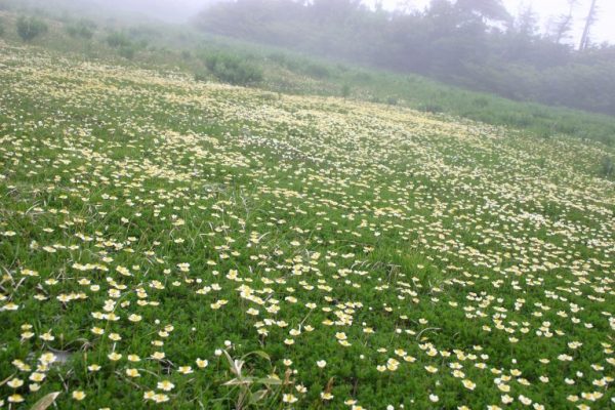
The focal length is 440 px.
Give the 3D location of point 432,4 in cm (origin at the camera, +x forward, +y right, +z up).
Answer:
(4962, 1395, 2245)

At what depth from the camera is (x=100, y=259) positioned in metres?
5.00

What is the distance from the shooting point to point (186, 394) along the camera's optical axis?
11.6ft

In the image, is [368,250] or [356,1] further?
[356,1]

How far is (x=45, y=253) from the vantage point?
497cm

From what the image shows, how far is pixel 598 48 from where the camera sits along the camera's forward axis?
47.2m

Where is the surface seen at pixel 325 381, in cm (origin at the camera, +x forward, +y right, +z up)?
(398, 16, -159)

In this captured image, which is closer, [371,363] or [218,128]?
[371,363]

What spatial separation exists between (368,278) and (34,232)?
4.22 m

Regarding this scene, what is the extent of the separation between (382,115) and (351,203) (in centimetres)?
1398

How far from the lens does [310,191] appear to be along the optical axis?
370 inches

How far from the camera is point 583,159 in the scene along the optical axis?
18016 mm

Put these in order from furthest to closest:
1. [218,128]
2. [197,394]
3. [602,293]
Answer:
[218,128], [602,293], [197,394]

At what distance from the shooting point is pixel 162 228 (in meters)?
6.27

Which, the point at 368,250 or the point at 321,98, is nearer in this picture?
the point at 368,250

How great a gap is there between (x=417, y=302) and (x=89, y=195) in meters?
5.01

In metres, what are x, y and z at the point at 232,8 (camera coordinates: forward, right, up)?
(61.91, -10.53, 27.44)

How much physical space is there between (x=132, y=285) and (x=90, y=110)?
946 cm

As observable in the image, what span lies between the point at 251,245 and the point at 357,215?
277cm

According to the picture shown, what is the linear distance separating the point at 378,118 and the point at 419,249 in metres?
14.6

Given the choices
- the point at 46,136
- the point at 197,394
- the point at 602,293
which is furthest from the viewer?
the point at 46,136

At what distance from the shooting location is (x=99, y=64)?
21.5 metres

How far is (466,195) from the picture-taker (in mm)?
11172
